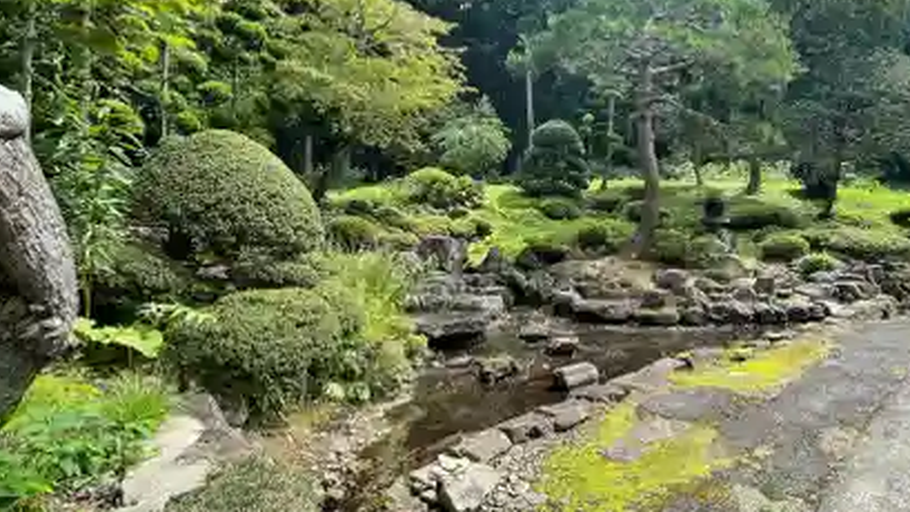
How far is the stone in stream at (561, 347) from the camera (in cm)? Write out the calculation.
Edge pixels: (543, 347), (579, 347)
True size ~ 37.4 cm
Size in pixels = 579 - 543 = 36 px
Focal length ~ 630 px
Depth = focal length * true size / size in pixels = 630 * 37.4 / 36 = 654.5 cm
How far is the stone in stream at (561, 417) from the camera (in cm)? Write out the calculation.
Edge pixels: (541, 413), (588, 403)
True size ~ 33.2 cm
Size in pixels = sqrt((588 - 541)**2 + (413 - 403)**2) = 48 px
Depth = focal length * true size / size in pixels = 630 * 33.2 / 48 = 435.8 cm
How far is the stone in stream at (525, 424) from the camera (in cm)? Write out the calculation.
Edge pixels: (505, 432), (549, 418)
True size ~ 29.8 cm
Size in pixels = sqrt((549 - 505)**2 + (432 - 418)**2) = 46 px
Depth = focal length * true size / size in pixels = 630 * 29.8 / 46 = 408.1 cm
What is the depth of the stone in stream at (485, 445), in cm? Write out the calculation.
Edge pixels: (457, 455), (502, 431)
True size ~ 31.3 cm
Size in pixels = sqrt((502 - 457)**2 + (455 - 431)**2) = 51 px
Depth = focal length * true size / size in pixels = 630 * 31.3 / 51 = 386.6 cm
